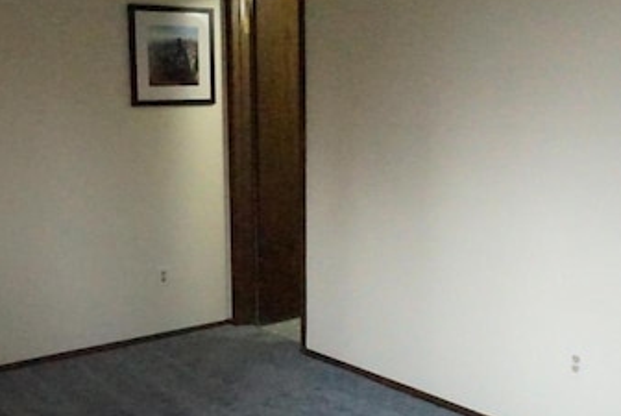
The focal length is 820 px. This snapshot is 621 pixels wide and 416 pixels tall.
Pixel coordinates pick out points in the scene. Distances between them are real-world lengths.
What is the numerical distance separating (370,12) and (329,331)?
5.57ft

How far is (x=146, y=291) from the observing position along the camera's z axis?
4.82m

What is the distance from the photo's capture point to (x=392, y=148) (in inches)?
158

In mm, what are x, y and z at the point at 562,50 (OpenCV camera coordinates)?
(966, -602, 3245)

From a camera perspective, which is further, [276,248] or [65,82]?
[276,248]

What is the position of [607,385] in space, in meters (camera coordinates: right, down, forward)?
(1.14, 0.68, 3.21)

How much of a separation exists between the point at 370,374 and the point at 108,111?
6.63 feet

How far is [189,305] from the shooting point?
5029 mm

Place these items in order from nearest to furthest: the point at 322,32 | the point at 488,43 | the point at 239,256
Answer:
the point at 488,43
the point at 322,32
the point at 239,256

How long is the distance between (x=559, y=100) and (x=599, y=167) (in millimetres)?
313

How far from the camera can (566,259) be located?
330 cm

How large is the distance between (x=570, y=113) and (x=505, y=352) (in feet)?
3.46

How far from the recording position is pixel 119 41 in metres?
4.54

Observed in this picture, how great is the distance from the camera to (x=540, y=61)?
3.33 m

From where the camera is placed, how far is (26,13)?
13.7 ft

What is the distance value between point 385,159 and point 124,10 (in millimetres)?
1705

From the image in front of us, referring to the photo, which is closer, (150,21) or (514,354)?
(514,354)

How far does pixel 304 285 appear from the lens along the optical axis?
4.63m

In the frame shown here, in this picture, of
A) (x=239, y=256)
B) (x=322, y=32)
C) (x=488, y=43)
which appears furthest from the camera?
(x=239, y=256)

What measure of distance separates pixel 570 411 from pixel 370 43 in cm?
192

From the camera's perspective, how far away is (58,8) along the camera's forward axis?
4279 millimetres

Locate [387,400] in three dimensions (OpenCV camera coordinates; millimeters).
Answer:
(368, 927, 3952)

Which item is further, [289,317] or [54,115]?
[289,317]
